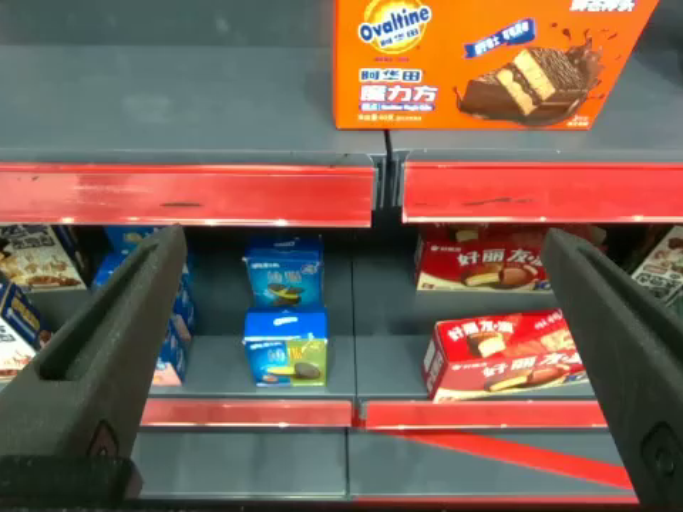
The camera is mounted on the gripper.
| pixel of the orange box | [493, 57] |
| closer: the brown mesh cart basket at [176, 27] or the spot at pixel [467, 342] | No brown mesh cart basket in this image |
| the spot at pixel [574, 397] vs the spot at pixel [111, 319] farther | The spot at pixel [574, 397] |
